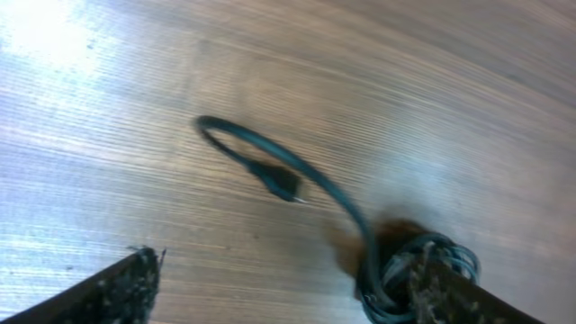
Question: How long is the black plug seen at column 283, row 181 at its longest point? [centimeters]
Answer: About 4.7 centimeters, I think.

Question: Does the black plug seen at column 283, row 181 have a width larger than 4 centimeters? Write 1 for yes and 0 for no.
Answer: 0

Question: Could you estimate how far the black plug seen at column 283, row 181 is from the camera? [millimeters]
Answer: About 230 millimeters.

